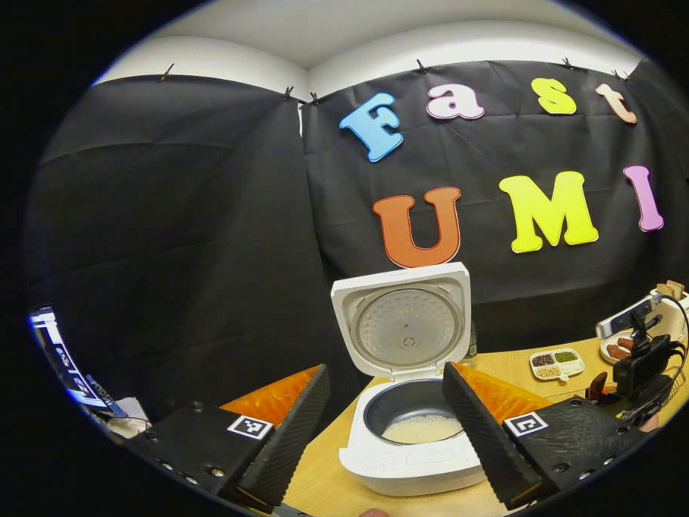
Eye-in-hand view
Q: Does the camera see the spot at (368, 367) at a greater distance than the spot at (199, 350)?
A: No
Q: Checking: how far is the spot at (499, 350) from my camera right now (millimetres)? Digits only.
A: 650
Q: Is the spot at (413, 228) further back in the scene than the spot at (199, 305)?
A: Yes
